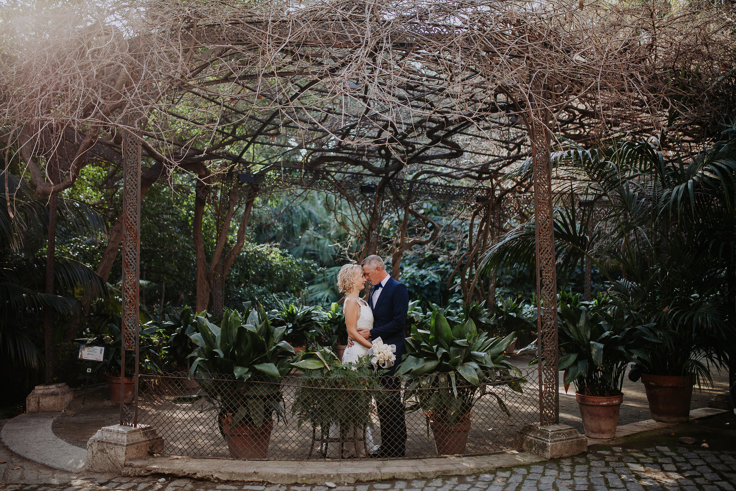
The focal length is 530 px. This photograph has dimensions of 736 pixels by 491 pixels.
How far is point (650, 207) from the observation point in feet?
16.9

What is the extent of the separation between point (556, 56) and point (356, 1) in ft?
5.22

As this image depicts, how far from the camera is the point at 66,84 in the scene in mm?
4055

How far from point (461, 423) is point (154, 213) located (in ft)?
27.4

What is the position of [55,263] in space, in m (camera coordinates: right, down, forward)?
(-3.72, 0.22, 6.27)

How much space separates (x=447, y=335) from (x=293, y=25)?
2.67m

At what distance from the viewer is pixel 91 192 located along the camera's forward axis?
9.48m

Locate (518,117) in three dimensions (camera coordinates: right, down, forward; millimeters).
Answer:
(1772, -1508, 6199)

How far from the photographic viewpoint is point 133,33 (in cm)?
397

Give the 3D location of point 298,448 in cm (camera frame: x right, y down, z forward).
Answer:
(-59, 174, 452)

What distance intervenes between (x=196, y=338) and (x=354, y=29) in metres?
2.69

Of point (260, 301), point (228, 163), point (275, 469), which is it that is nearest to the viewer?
point (275, 469)

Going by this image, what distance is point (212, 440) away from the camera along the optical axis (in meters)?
4.72

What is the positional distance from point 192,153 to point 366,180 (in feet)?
10.1

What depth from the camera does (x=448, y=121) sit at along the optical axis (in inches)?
267

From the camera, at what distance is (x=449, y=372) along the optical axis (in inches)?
160

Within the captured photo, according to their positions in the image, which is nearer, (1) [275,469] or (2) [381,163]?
(1) [275,469]

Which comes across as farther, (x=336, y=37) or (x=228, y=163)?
(x=228, y=163)

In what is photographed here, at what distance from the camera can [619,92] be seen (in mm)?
4648

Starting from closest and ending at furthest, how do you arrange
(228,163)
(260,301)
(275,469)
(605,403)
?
(275,469)
(605,403)
(228,163)
(260,301)

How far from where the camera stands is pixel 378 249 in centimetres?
1048

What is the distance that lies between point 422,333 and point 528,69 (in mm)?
2312
